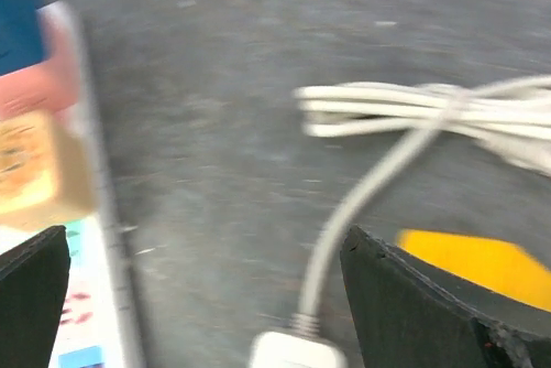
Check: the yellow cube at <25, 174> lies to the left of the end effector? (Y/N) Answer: Y
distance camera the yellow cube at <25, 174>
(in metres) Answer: Approx. 0.264 meters
